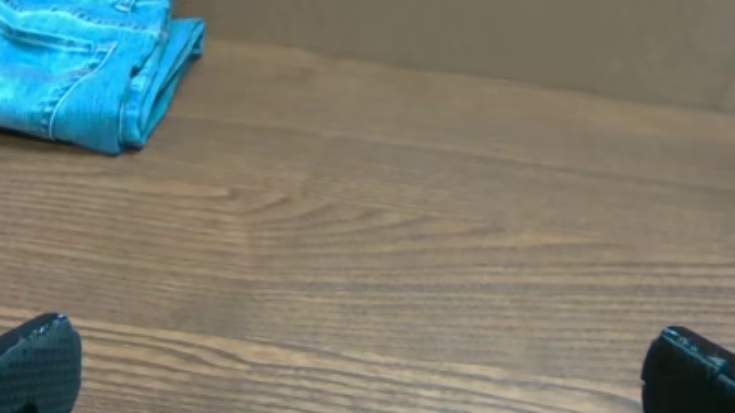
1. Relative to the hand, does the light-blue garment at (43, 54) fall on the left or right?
Left.
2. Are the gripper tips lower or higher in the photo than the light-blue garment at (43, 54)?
Lower.
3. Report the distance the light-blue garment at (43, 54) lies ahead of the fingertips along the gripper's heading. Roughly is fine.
14 in.
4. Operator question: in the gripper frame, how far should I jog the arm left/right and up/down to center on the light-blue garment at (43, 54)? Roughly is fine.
Left by 10 in and down by 3 in.
